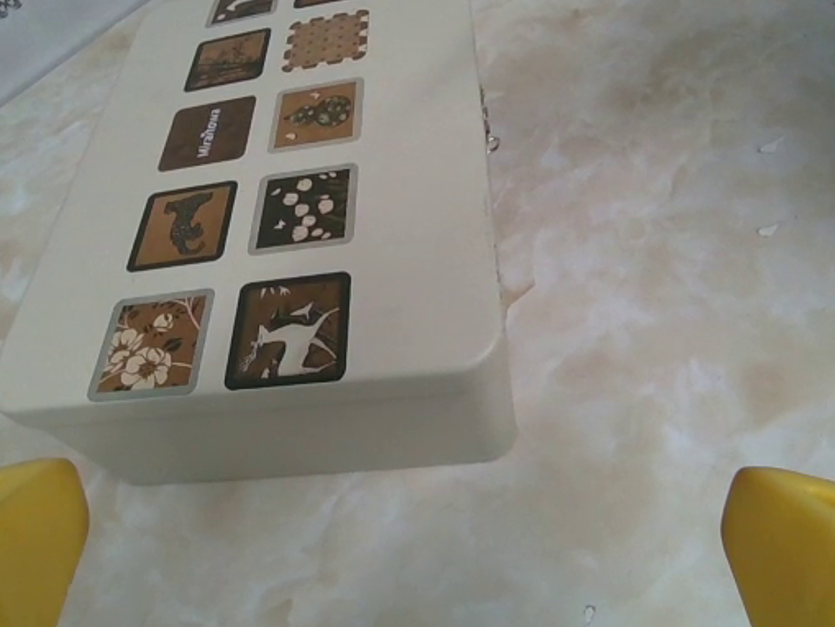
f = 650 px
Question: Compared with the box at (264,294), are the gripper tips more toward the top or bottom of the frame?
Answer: bottom

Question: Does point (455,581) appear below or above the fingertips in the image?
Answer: below

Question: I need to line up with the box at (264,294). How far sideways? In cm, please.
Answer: 4.6 centimetres left

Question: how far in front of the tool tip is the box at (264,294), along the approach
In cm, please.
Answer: 12.0 centimetres

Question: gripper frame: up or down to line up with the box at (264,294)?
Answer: down

